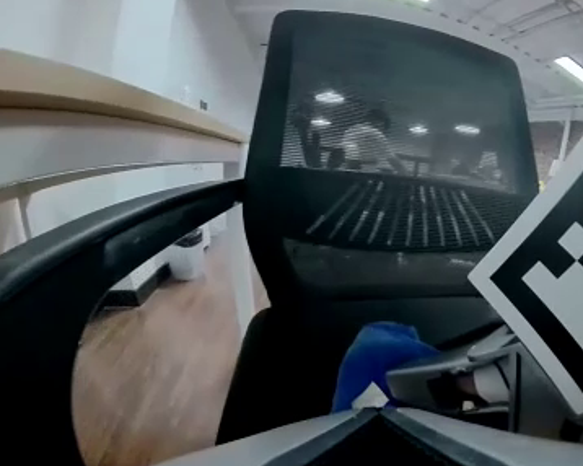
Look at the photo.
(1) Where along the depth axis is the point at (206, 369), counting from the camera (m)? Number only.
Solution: 0.885
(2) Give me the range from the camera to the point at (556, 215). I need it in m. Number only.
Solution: 0.048
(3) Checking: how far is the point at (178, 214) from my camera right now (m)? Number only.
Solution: 0.201
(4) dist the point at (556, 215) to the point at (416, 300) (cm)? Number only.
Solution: 41.5
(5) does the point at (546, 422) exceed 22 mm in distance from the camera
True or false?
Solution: True.
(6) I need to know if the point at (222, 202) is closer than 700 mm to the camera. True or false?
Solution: True.
